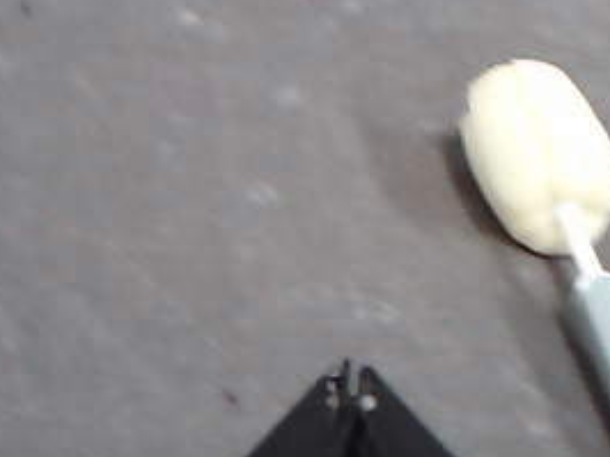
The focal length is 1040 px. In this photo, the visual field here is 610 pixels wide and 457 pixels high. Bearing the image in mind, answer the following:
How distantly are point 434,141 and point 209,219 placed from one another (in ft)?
0.420

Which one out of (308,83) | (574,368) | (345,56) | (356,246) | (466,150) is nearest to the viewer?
(574,368)

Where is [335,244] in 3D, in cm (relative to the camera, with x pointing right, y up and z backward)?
(1.1, -0.6, -37.6)

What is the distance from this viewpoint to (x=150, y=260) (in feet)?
1.139

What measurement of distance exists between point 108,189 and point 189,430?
0.118 metres

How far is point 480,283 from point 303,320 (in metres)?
0.073

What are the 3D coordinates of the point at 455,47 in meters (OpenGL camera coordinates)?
(0.079, 0.096, -0.544)

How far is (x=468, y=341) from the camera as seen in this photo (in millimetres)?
346

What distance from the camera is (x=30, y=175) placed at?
37.4 cm

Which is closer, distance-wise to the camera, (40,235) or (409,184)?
(40,235)

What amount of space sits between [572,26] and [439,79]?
0.140 metres

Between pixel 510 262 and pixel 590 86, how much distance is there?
0.186 m

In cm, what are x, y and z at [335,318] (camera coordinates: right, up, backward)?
(1.0, -2.9, -34.1)

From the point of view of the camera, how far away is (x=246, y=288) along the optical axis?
1.135 feet

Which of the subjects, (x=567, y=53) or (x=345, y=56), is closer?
(x=345, y=56)

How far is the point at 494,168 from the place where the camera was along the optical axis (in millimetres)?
390

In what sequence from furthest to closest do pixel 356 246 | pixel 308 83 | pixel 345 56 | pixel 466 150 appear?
pixel 345 56
pixel 308 83
pixel 466 150
pixel 356 246

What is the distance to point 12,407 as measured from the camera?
28.4 centimetres

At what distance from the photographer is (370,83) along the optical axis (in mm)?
488

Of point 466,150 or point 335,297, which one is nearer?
point 335,297

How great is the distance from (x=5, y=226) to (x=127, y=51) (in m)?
0.142

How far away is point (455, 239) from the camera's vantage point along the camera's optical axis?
0.395m

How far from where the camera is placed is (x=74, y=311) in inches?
12.60
